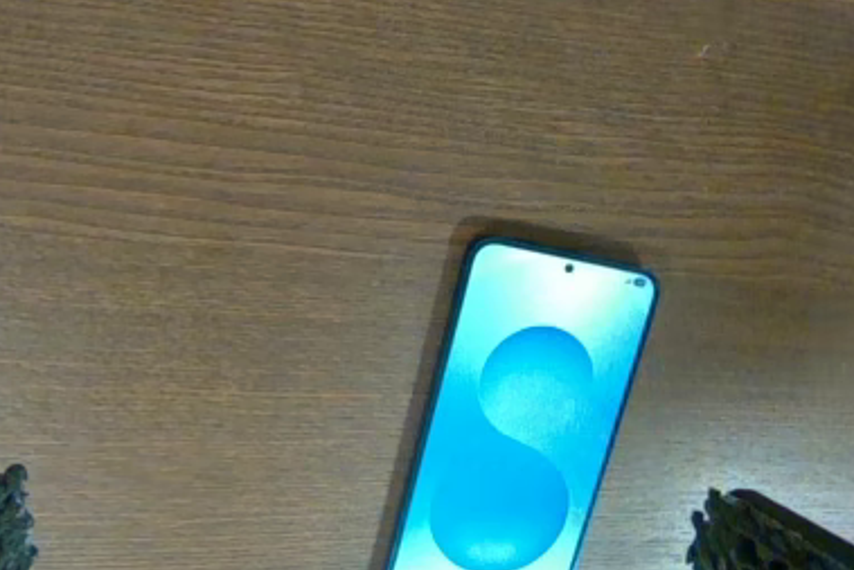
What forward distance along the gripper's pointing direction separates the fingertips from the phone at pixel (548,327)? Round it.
The forward distance from the fingertips along the tool axis to the phone at pixel (548,327) is 6 inches.
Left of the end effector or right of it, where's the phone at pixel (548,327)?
With the gripper as reference, the phone at pixel (548,327) sits to the right.
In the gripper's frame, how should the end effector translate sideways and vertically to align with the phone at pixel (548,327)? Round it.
In the gripper's own frame, pointing the fingers straight at the phone at pixel (548,327) calls for a shift of 2 inches to the right and 3 inches down.
